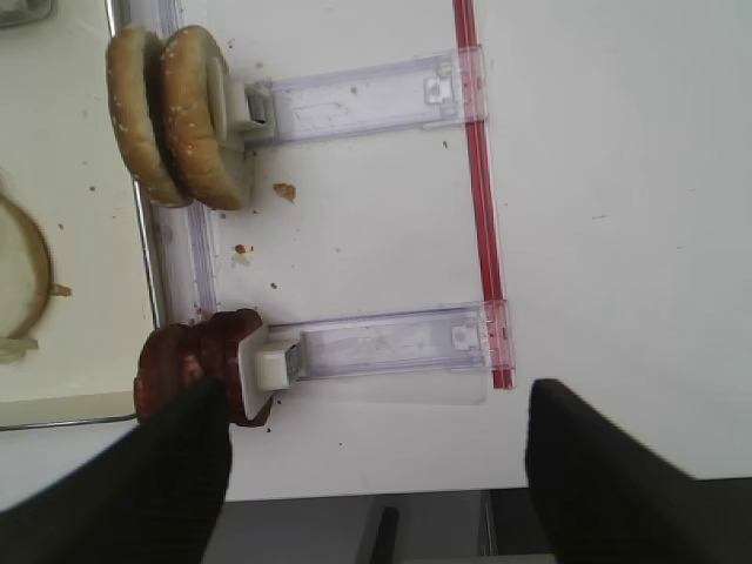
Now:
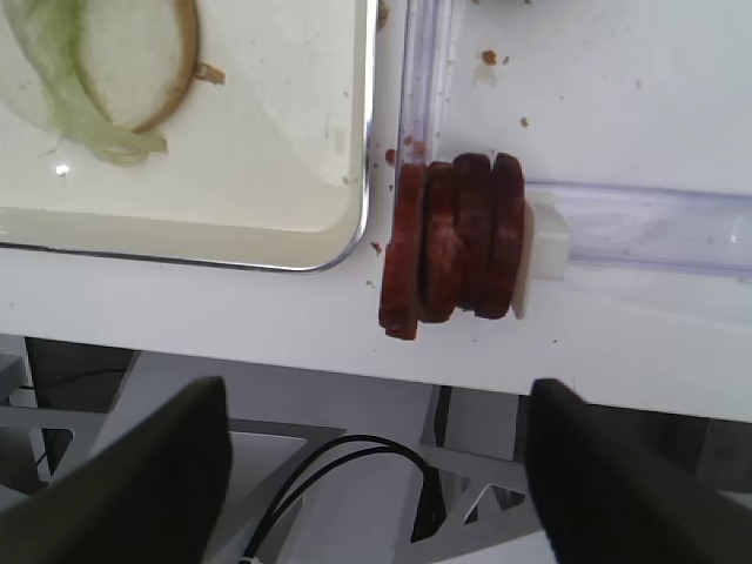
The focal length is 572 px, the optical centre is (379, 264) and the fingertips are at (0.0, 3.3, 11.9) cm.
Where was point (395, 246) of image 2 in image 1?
[145, 379]
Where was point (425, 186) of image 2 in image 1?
[179, 338]
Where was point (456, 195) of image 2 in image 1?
[199, 341]
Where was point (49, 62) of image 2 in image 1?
out of view
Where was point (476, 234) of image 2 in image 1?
[212, 364]
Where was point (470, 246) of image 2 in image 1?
[208, 373]
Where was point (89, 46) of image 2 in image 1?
out of view
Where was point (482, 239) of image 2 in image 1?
[216, 366]
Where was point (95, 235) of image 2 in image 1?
out of view
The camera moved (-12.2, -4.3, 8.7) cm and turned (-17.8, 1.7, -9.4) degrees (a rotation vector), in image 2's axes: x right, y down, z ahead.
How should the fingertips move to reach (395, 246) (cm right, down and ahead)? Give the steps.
Same point in image 1: (145, 379)
Lens distortion: small
With the camera's turn undone = (145, 379) rotated by (17.8, -1.7, 9.4) degrees = (125, 159)
Parallax in x = 125 - 395 = -270 px
Pixels from centre = 125 - 379 = -254 px
Depth = (focal length × move right - pixels from centre × move ahead) / parallax = (572 × (-12.2) - (-254) × 8.7) / (-270) = (-6978.4 - (-2209.8)) / (-270) = -4768.6 / (-270) = 17.7 cm
Right of the camera = (x - centre x) × depth / focal length = (395 - 379) × 17.7 / 572 = 0.5 cm
Down from the camera = (y - centre y) × depth / focal length = (246 - 264) × 17.7 / 572 = -0.6 cm
Offset = (right, down, depth) - fingertips = (0.5, -0.6, 17.7) - (0.0, 3.3, 11.9) = (0.5, -3.9, 5.8) cm
Between the fingers? no
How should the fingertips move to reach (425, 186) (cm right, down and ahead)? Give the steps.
Same point in image 1: (179, 338)
Lens distortion: small
With the camera's turn undone = (179, 338) rotated by (17.8, -1.7, 9.4) degrees = (161, 123)
Parallax in x = 161 - 425 = -264 px
Pixels from centre = 161 - 379 = -218 px
Depth = (focal length × move right - pixels from centre × move ahead) / parallax = (572 × (-12.2) - (-218) × 8.7) / (-264) = (-6978.4 - (-1896.6)) / (-264) = -5081.8 / (-264) = 19.2 cm
Right of the camera = (x - centre x) × depth / focal length = (425 - 379) × 19.2 / 572 = 1.5 cm
Down from the camera = (y - centre y) × depth / focal length = (186 - 264) × 19.2 / 572 = -2.6 cm
Offset = (right, down, depth) - fingertips = (1.5, -2.6, 19.2) - (0.0, 3.3, 11.9) = (1.5, -5.9, 7.3) cm
Between the fingers? no
